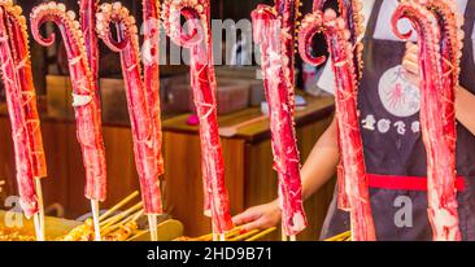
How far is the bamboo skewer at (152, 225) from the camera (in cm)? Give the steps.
Endpoints: (151, 213), (154, 241)
Physical size ≈ 8.5 cm
Size in pixels = √((154 - 151)² + (241 - 213)²) = 28 px
Focal length ≈ 730 px
Depth = focal length × physical size / size in pixels = 730 × 8.5 / 28 = 221.6 cm
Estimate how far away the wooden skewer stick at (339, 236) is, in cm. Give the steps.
Endpoints: (324, 240), (350, 231)
Physical size ≈ 8.1 cm
Size in pixels = √((350 - 324)² + (240 - 231)²) = 28 px
Depth = focal length × physical size / size in pixels = 730 × 8.1 / 28 = 211.2 cm
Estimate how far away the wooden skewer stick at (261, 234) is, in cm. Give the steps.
Endpoints: (249, 241), (275, 227)
Physical size ≈ 8.9 cm
Size in pixels = √((275 - 249)² + (241 - 227)²) = 30 px
Depth = focal length × physical size / size in pixels = 730 × 8.9 / 30 = 216.6 cm
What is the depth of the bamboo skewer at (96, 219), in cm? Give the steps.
Endpoints: (94, 199), (96, 241)
Physical size ≈ 13.1 cm
Size in pixels = √((96 - 94)² + (241 - 199)²) = 42 px
Depth = focal length × physical size / size in pixels = 730 × 13.1 / 42 = 227.7 cm
